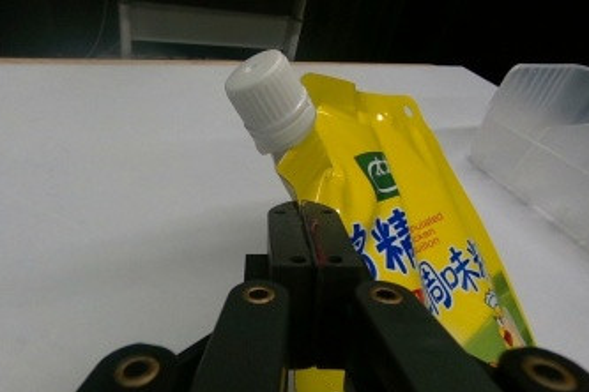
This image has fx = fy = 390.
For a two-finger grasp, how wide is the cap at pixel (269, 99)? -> Approx. 2.3 cm
